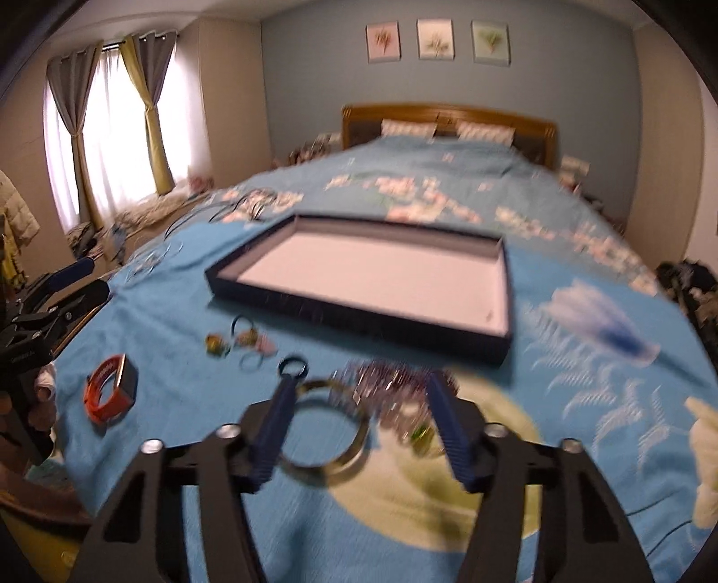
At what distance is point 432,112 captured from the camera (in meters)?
1.705

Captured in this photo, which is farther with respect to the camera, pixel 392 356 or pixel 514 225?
pixel 514 225

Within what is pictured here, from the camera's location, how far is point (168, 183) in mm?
1850

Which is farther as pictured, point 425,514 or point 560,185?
point 560,185

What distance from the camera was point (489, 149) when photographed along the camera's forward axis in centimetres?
145.8

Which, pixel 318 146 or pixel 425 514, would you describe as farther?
pixel 318 146

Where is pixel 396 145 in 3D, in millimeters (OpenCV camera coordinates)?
(252, -1165, 1677)

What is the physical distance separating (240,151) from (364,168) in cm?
198.4

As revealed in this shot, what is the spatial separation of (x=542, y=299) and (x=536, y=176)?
1586 millimetres

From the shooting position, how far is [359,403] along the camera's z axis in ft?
0.559

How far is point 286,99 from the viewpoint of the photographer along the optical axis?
2.126m

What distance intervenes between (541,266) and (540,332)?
0.424ft

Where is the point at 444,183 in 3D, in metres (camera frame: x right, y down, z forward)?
(0.302, -0.462, 0.891)

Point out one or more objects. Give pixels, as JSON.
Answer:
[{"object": "metal bangle", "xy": [327, 430]}]

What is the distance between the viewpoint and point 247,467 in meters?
0.062

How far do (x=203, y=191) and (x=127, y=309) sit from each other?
2.453 metres

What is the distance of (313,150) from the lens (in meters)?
2.332

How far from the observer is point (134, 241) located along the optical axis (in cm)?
151.2
